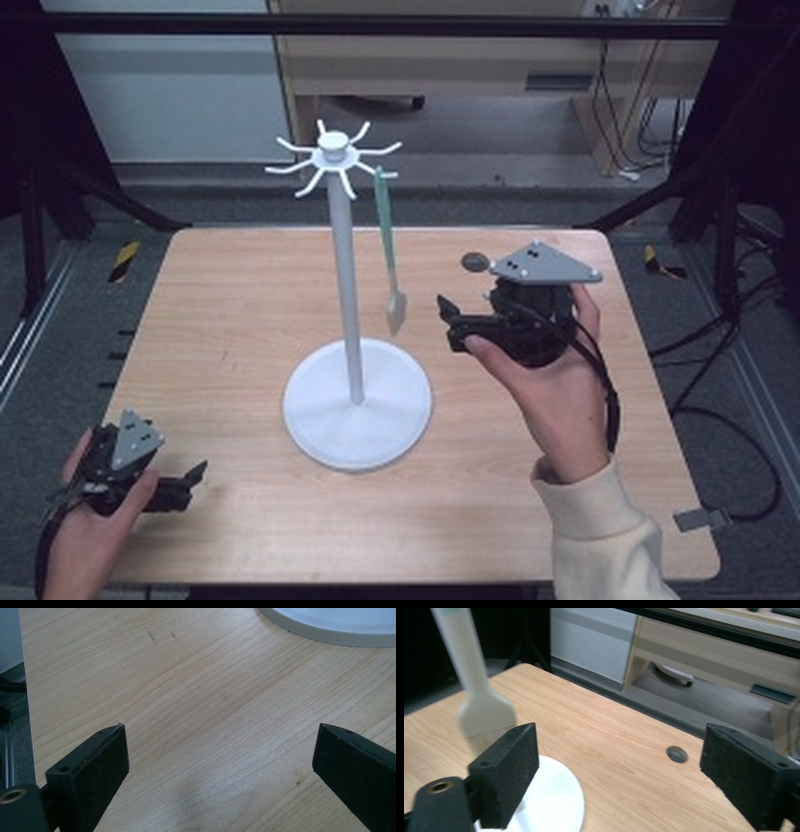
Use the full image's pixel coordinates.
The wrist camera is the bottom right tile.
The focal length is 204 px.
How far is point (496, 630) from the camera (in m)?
1.596
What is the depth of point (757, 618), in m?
0.911
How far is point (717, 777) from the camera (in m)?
0.086
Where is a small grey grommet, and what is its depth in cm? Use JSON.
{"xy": [677, 753], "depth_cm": 45.5}
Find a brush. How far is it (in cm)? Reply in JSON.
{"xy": [478, 696], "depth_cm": 16.5}
